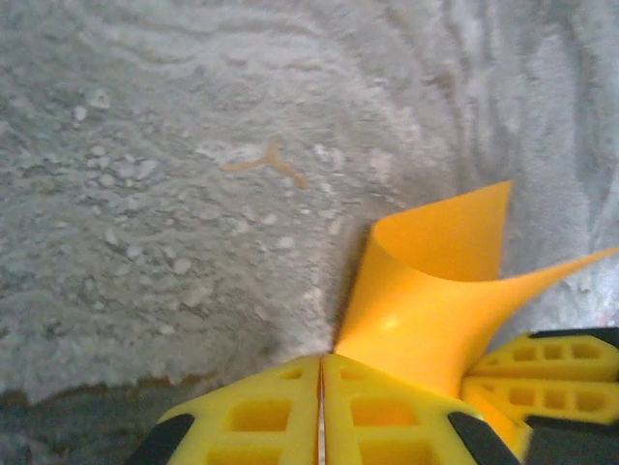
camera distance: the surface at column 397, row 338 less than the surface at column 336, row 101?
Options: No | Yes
No

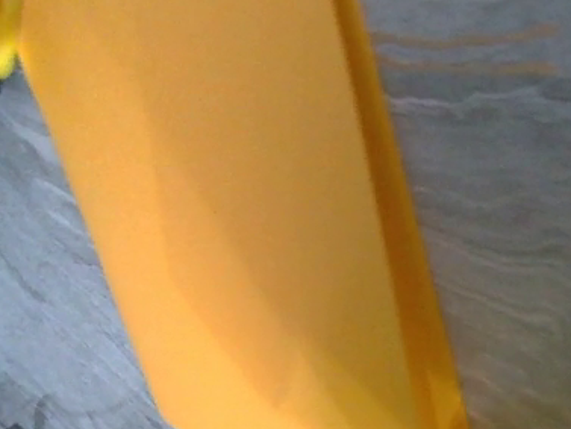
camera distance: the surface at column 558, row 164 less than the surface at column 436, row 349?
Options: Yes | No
Yes

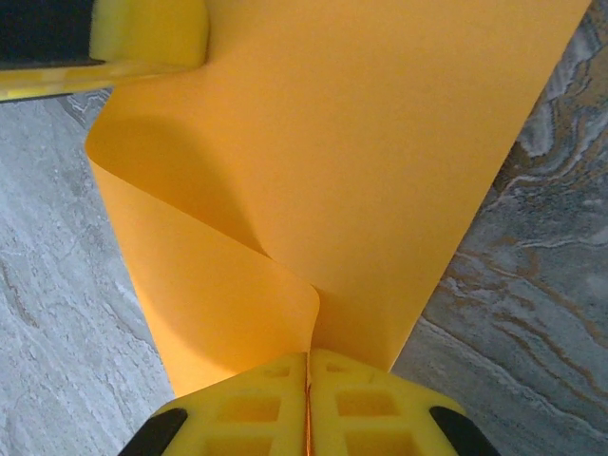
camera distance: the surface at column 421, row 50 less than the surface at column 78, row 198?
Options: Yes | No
Yes

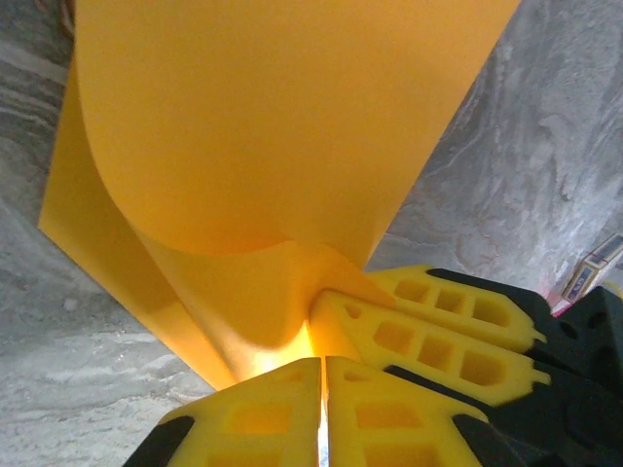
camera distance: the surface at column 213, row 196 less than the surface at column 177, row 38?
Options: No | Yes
No

